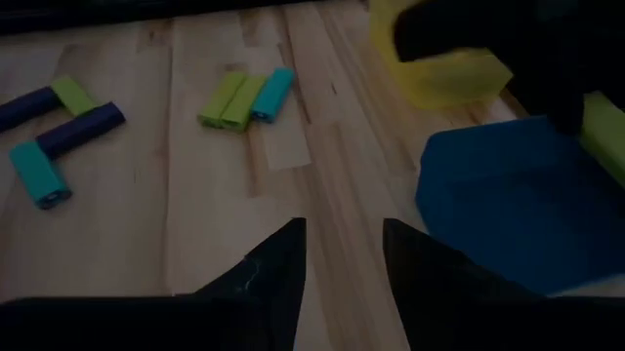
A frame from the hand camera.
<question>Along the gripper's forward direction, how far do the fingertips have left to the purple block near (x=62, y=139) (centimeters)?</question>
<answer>approximately 19.9 cm</answer>
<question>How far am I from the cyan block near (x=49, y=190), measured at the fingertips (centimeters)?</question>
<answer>approximately 28.5 cm</answer>
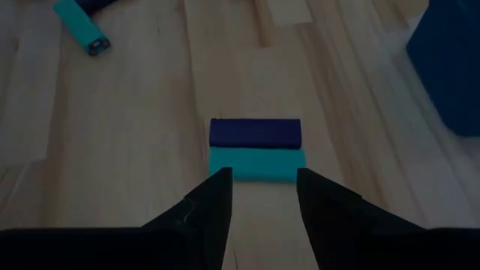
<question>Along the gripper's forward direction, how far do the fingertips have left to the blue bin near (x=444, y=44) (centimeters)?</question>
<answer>approximately 11.4 cm</answer>
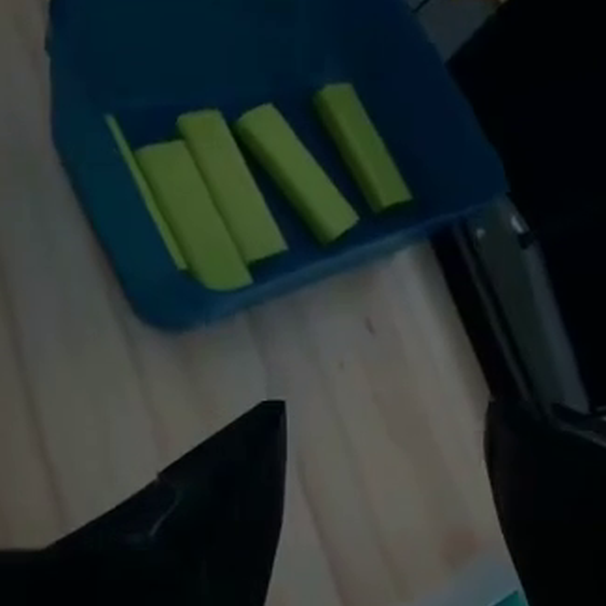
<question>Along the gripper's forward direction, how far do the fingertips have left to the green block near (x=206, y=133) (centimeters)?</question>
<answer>approximately 19.6 cm</answer>
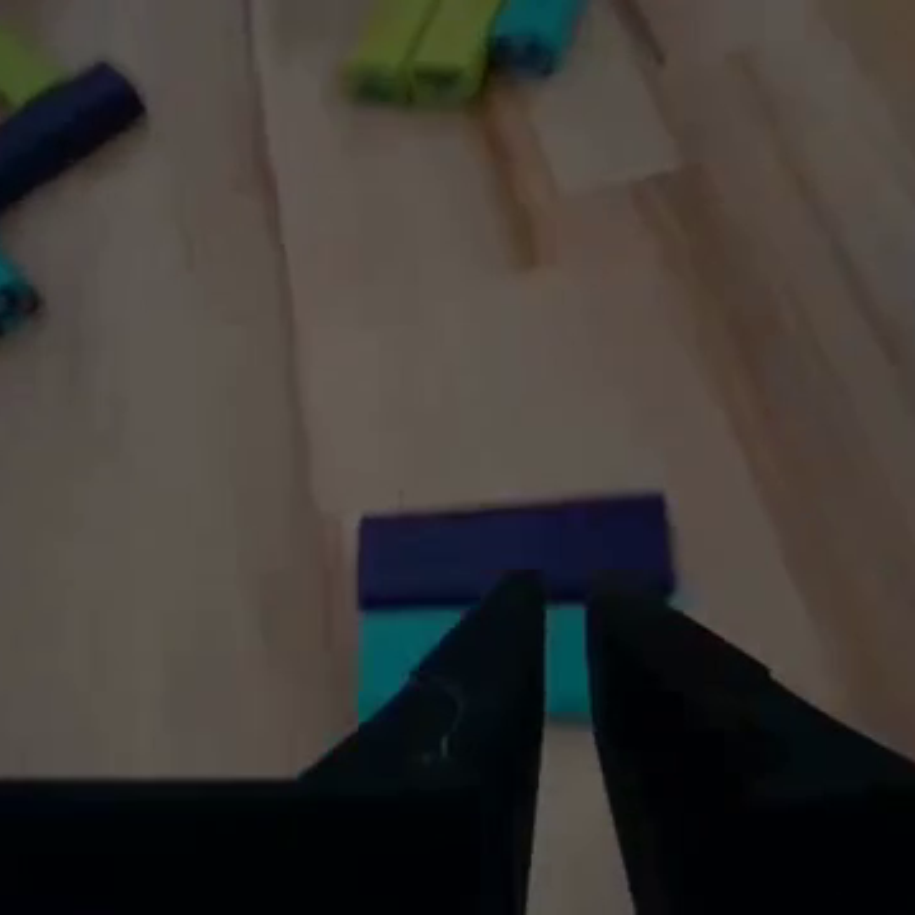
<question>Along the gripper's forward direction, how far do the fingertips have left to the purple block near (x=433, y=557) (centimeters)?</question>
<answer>approximately 8.4 cm</answer>
